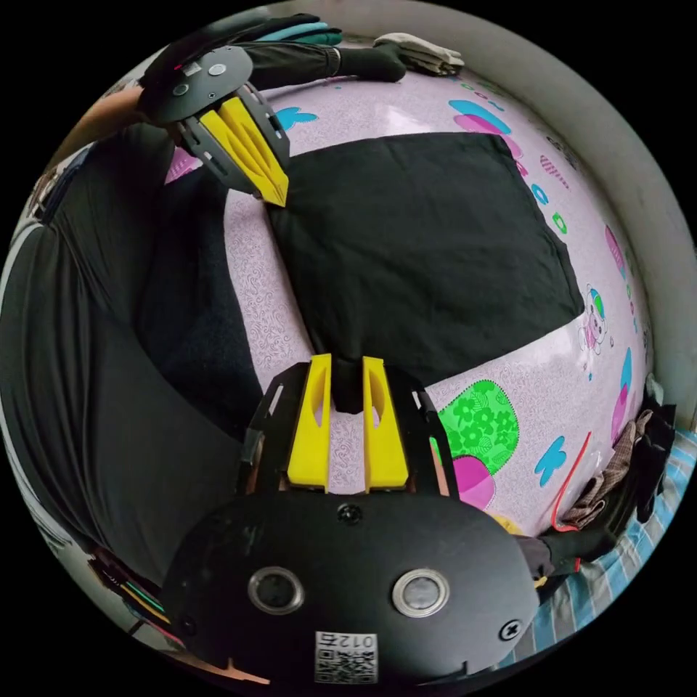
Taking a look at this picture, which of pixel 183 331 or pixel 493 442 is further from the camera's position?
pixel 493 442

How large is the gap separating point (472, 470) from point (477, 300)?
222mm

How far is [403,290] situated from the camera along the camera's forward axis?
20.0cm

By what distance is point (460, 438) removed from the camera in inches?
8.67

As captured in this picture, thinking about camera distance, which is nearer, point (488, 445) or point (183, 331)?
point (183, 331)

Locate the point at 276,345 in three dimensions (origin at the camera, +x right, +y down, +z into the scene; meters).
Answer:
(-0.081, -0.010, 0.214)

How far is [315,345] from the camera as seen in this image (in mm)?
207

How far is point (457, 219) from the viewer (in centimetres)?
19.3

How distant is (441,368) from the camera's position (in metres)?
0.21

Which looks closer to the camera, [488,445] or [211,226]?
[211,226]

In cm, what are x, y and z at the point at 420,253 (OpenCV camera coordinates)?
(7.4, -10.7, 19.4)

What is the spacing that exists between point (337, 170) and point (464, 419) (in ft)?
1.14

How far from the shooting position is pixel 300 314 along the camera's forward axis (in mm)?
212

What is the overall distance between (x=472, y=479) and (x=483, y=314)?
22.3 cm

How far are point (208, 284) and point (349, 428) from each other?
0.723 ft

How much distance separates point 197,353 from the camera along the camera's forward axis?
7.16 inches

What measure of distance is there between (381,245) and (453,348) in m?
0.14

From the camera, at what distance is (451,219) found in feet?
0.64

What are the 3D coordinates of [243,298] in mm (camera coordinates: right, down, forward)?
(-124, -64, 211)

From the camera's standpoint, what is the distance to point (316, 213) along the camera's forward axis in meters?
0.19

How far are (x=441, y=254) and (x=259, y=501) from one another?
24.6cm
